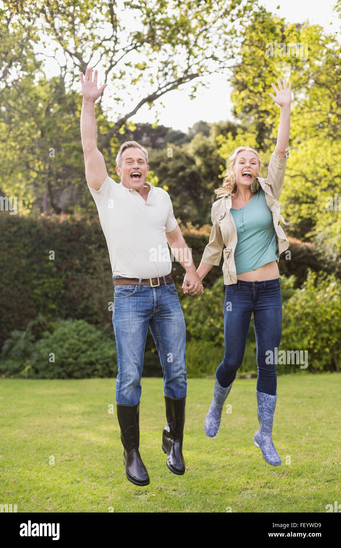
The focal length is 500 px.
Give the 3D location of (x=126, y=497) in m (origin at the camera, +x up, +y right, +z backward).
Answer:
(-1.67, -0.33, -3.72)

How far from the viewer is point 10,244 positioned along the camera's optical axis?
10.7 meters

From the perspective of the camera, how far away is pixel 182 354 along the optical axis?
11.7ft

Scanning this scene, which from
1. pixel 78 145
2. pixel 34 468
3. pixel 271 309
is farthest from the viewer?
pixel 78 145

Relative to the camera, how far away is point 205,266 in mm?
4098

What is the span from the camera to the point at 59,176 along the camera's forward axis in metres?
14.8

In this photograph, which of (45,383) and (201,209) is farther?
(201,209)

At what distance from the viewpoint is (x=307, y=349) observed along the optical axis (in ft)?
32.7

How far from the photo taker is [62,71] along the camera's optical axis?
11617 mm

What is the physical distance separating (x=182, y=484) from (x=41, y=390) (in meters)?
4.84

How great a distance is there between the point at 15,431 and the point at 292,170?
11.5 meters

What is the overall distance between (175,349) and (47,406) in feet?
13.7

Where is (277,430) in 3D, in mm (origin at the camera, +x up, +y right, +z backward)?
(-1761, 1201, -5617)

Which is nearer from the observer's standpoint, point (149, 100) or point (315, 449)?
point (315, 449)

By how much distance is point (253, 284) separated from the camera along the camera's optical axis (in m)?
3.64

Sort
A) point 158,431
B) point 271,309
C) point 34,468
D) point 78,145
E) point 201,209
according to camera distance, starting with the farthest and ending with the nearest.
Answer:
point 201,209 → point 78,145 → point 158,431 → point 34,468 → point 271,309

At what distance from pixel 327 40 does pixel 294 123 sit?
2.78 m

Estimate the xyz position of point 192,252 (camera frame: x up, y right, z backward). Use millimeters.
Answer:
(533, 543, -12156)

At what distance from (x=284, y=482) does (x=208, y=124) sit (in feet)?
76.7

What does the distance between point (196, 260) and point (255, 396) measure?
4.86 meters

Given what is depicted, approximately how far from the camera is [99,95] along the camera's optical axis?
326 centimetres

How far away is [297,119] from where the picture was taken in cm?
1332

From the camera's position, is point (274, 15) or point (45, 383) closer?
point (45, 383)
